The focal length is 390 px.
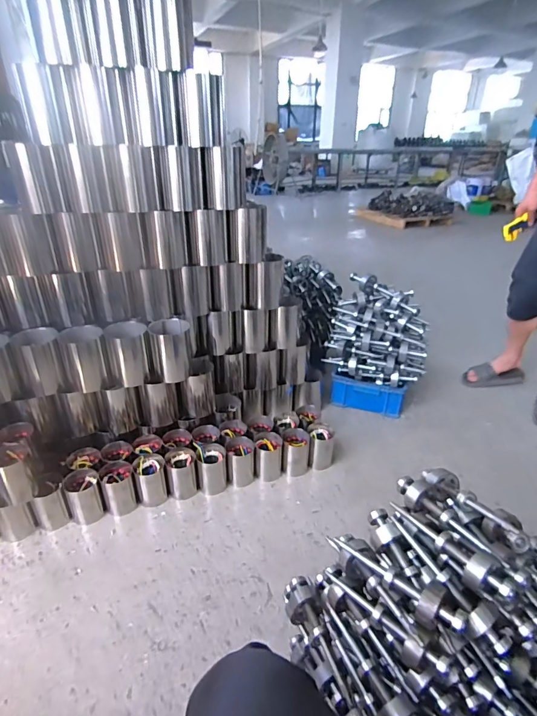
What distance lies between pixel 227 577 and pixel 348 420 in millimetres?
751

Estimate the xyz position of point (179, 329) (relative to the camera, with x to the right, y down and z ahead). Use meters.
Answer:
(-0.270, -0.087, 1.195)

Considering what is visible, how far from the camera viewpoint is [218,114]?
1004 mm

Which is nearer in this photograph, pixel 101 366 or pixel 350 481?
pixel 101 366

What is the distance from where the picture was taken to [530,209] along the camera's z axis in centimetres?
142.2

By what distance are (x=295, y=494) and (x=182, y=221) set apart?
34.54 inches

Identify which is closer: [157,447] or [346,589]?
[346,589]

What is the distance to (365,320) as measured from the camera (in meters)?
1.439

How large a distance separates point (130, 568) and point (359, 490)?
0.679 m

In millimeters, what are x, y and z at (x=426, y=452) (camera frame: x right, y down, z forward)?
(551, 331, 1381)

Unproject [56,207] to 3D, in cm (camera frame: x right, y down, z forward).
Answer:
(-55.1, -39.2, 102.6)

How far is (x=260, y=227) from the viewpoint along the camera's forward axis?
1179mm

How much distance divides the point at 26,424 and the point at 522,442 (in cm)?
160.7

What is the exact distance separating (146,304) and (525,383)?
5.056 feet

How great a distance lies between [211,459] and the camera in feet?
3.944

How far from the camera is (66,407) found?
1156 mm

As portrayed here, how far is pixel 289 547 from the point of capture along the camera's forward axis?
1045 mm

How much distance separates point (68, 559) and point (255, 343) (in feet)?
2.688

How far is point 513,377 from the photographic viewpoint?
1680mm

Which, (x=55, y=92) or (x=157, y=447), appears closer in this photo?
(x=55, y=92)

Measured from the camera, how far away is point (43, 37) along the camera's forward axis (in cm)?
84.4

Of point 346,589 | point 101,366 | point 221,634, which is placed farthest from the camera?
point 101,366

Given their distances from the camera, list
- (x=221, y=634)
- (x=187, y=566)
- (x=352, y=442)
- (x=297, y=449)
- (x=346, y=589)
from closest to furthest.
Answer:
1. (x=346, y=589)
2. (x=221, y=634)
3. (x=187, y=566)
4. (x=297, y=449)
5. (x=352, y=442)
